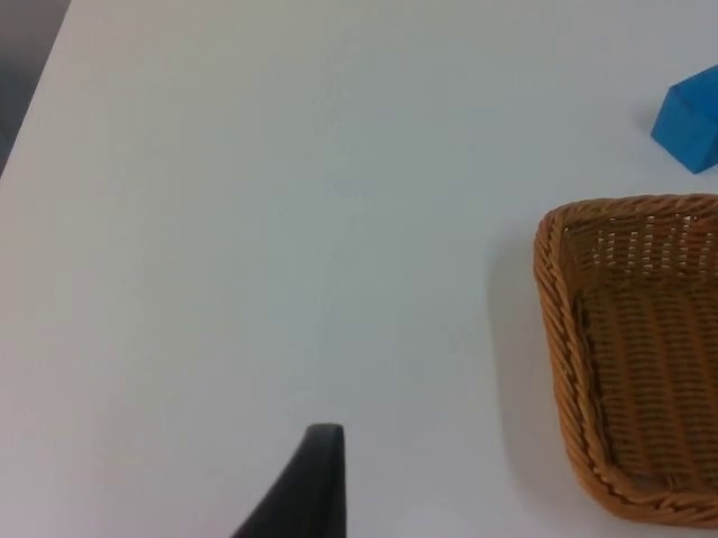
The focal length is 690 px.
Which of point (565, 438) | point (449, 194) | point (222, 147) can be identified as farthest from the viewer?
point (222, 147)

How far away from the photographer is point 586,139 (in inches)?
21.29

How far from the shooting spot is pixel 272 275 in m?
0.480

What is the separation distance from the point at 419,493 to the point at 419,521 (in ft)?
0.050

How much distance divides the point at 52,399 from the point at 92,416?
0.031 meters

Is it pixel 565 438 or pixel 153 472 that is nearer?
pixel 565 438

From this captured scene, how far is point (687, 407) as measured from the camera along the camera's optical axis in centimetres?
40.3

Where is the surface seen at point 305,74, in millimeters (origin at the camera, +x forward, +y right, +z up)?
(601, -51, 180)

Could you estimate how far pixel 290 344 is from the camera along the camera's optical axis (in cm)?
44.8

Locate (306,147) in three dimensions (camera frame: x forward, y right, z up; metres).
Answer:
(0.550, -0.046, 0.107)

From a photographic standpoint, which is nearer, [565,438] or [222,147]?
[565,438]

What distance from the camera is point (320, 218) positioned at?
0.508 m

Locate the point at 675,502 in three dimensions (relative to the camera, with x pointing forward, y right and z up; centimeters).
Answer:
(32.0, 14.4, -10.2)

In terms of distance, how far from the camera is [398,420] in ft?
1.359

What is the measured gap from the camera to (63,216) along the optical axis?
1.704 ft

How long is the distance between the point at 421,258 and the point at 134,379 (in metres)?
0.207

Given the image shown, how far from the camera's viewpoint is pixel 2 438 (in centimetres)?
42.0

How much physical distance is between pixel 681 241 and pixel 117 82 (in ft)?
1.553

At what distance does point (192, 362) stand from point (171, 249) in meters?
0.097

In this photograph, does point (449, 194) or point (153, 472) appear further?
point (449, 194)

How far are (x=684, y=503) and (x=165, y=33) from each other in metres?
0.572

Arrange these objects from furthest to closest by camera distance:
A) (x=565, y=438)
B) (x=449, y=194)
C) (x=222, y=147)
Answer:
(x=222, y=147) > (x=449, y=194) > (x=565, y=438)

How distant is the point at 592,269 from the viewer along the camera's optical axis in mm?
443
